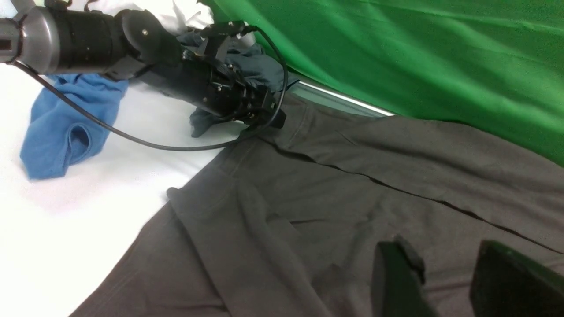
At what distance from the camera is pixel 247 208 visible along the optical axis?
1.726 feet

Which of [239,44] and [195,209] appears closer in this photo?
[195,209]

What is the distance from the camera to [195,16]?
0.70 m

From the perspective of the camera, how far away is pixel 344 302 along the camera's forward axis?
1.444 ft

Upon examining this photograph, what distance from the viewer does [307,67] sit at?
0.69 m

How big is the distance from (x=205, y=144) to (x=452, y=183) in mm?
365

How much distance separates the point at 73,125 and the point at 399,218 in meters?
0.49

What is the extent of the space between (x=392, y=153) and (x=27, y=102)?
63.3 centimetres

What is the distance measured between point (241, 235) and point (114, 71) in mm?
238

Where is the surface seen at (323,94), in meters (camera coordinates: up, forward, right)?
(0.123, 0.687, 0.057)

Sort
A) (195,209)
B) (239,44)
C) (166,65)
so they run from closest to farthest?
(166,65), (195,209), (239,44)

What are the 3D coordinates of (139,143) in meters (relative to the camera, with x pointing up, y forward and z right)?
(0.034, 0.622, -0.233)

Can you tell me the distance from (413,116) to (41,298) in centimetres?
56.1

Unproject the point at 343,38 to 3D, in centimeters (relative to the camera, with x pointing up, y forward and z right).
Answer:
(19.6, 61.5, 8.1)

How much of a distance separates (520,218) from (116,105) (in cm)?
62.4

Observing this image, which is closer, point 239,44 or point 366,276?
point 366,276

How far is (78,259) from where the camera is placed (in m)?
0.49

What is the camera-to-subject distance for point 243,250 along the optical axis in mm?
488

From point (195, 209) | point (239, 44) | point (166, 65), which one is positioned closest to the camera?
point (166, 65)

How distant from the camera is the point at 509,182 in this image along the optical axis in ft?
1.75

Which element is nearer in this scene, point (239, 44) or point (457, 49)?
point (457, 49)

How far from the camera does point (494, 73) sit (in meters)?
0.52

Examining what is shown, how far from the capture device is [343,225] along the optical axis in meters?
0.51
